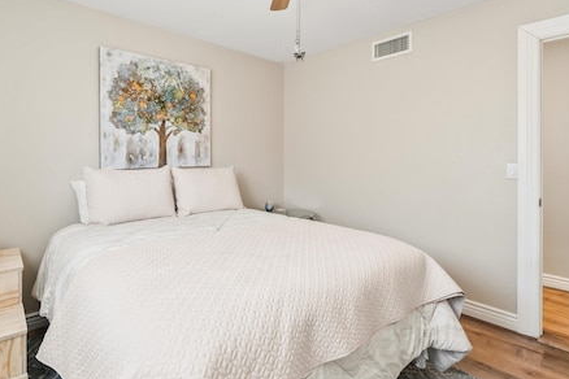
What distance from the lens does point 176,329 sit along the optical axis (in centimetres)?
99

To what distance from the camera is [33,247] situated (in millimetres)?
2287

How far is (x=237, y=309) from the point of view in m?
1.10

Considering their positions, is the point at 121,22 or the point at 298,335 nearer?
the point at 298,335

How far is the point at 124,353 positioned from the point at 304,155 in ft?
9.53

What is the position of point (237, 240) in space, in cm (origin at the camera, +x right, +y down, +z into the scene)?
(-27, 28, 185)

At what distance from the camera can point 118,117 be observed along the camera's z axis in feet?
8.34

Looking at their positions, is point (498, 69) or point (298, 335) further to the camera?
point (498, 69)

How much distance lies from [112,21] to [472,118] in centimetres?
295

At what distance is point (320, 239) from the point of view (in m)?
1.87

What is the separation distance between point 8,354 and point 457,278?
2.83 meters

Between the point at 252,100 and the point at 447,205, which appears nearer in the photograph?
the point at 447,205

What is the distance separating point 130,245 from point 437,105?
2436mm

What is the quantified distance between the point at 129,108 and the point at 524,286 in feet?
10.6

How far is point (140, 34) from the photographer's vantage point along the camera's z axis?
2604 mm

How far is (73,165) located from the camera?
240 cm

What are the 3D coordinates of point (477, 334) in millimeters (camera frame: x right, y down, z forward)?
(1347, 993, 2308)

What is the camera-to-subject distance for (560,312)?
2.63m

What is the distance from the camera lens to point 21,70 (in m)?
2.11

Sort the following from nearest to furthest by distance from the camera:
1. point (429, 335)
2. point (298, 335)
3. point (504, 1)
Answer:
point (298, 335) → point (429, 335) → point (504, 1)

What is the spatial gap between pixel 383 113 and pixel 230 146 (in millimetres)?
1585

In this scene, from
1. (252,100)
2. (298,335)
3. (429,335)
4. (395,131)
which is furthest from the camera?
(252,100)

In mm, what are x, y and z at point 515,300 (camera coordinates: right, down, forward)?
(1620, 763, 2298)
